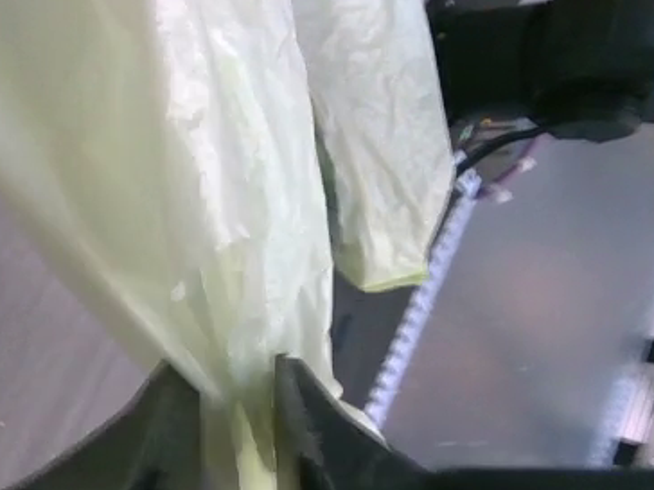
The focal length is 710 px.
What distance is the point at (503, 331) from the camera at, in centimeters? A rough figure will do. 54 cm
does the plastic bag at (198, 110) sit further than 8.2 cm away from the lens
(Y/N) Y
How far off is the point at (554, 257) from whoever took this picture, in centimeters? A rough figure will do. 58 cm
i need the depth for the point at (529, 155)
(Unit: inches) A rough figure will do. 20 in
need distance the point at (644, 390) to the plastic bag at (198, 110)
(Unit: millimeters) 741 mm
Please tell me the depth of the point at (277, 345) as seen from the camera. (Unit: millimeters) 138 mm
